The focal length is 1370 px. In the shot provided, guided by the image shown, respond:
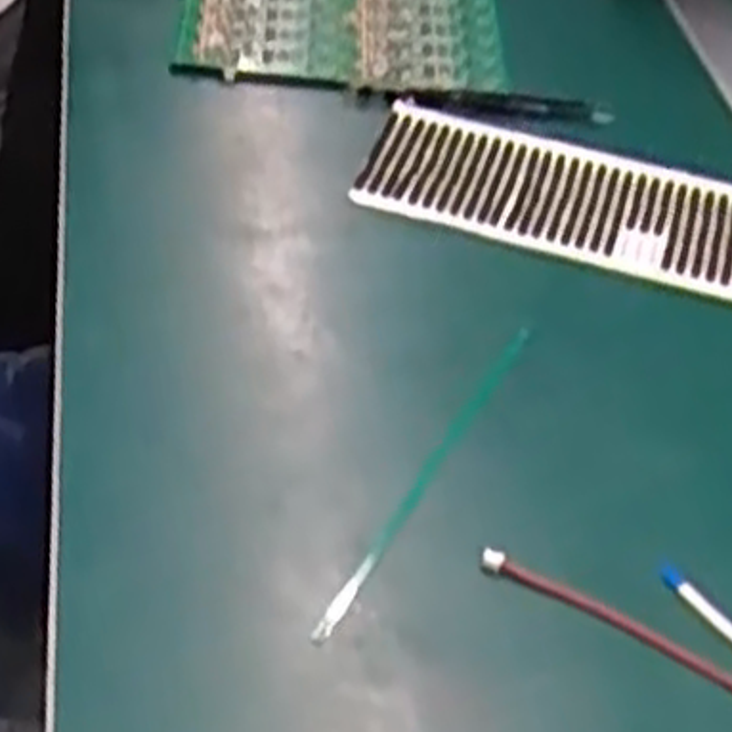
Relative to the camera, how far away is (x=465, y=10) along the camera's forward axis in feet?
2.494

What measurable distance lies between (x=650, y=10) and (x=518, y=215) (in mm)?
196

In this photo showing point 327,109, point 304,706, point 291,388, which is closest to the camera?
point 304,706

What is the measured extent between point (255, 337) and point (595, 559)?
16.3 centimetres

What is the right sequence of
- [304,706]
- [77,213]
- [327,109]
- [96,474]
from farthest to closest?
[327,109]
[77,213]
[96,474]
[304,706]

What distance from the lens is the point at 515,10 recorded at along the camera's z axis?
77.3 cm

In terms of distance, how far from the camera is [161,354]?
54.2cm

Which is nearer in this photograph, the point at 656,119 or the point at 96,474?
the point at 96,474

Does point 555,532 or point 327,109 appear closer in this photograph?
point 555,532

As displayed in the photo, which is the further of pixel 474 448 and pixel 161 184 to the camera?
pixel 161 184

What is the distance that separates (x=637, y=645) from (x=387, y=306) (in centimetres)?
18.6

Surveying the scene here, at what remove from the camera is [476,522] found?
49.0 centimetres

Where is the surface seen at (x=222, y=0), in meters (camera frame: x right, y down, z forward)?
(-0.076, -0.191, 0.725)

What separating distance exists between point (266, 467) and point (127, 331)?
0.091 m

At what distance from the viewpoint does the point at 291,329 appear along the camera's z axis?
0.566 metres

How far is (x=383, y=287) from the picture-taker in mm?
591

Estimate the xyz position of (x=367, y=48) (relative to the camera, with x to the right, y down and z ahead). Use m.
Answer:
(0.000, -0.163, 0.716)

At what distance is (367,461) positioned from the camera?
0.513m

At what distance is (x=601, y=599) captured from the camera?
1.561 ft

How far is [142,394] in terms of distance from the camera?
0.523 m

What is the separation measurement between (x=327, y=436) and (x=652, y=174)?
24.6 cm

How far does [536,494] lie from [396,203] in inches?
7.11

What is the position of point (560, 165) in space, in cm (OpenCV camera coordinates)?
(9.2, -9.5, 66.9)
